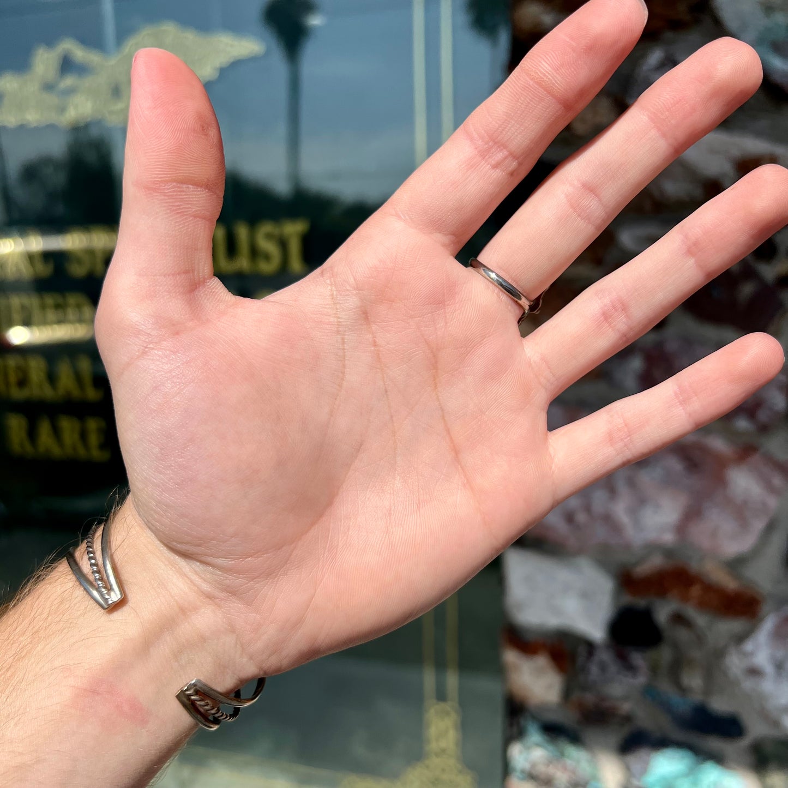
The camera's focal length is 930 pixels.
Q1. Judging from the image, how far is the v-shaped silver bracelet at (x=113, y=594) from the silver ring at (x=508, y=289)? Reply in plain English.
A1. They're about 4.9 in apart.

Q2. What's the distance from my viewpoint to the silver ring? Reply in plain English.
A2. That's 9.4 in.

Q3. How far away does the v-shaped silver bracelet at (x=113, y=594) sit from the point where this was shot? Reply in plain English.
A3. I'd say 8.9 in.

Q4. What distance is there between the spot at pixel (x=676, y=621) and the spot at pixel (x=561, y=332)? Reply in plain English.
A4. I'd say 5.0 in.

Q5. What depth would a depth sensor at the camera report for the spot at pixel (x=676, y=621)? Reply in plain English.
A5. Looks like 12.3 in.

